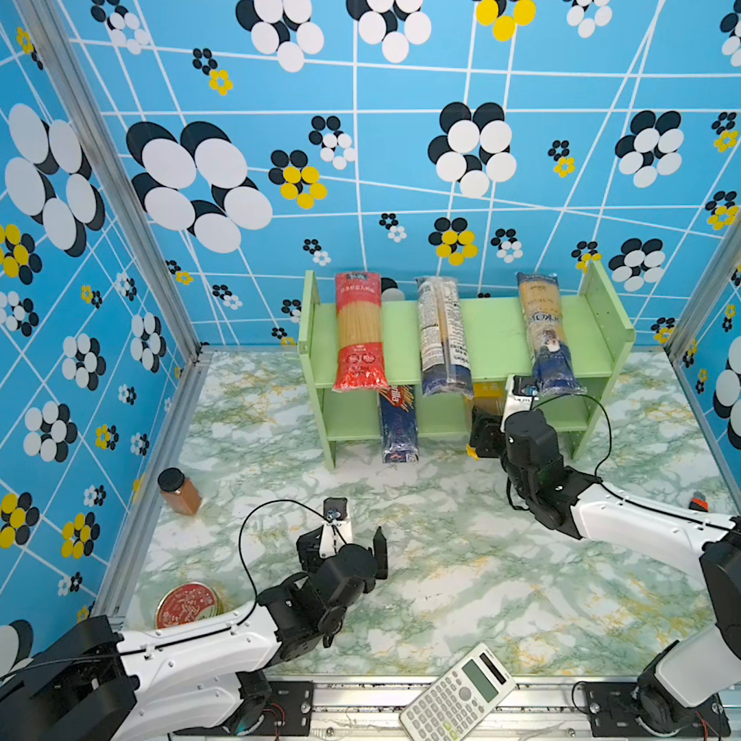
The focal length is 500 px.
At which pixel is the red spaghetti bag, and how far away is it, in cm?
(360, 357), 77.7 cm
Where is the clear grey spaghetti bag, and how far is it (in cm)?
(445, 360), 78.5 cm
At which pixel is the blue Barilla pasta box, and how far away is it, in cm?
(399, 426), 88.0 cm
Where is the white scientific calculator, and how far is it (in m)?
(437, 722), 0.728 m
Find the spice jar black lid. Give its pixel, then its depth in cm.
(171, 479), 89.7 cm
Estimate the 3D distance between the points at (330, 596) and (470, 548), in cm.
35.7
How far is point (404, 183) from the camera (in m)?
0.953
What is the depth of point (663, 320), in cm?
119.6
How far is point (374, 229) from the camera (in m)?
1.031
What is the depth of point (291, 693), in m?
0.762
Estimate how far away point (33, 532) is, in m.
0.754
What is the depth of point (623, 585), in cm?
87.2
